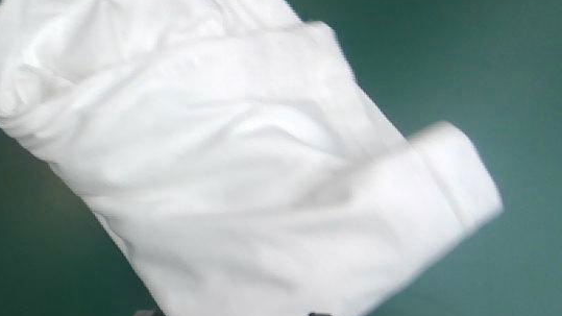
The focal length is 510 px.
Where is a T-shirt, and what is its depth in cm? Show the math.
Position in the image: (228, 187)
Edge pixels: (103, 225), (334, 33)
Apparent span = sqrt((334 - 103)**2 + (225 - 33)**2) = 300 px
Real span ~ 17.4 cm
Distance from the camera = focal length * real span / apparent span = 510 * 17.4 / 300 = 29.6 cm
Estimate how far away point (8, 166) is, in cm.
33.6
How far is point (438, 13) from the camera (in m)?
0.288
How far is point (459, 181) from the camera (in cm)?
27.0
